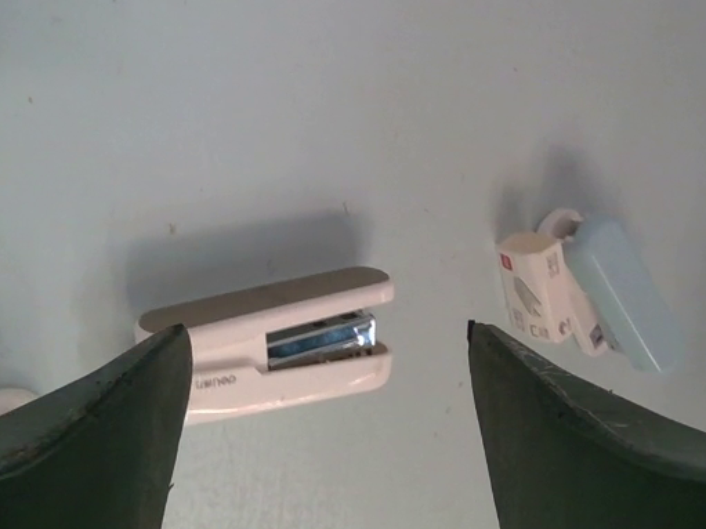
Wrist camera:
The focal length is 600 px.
> What advance is still needed to bring the fingertips level with the stapler near (289, 351) (centimetres)? Roughly is fine.
4 centimetres.
> Left or right of the gripper: the stapler near (289, 351)?
Left.
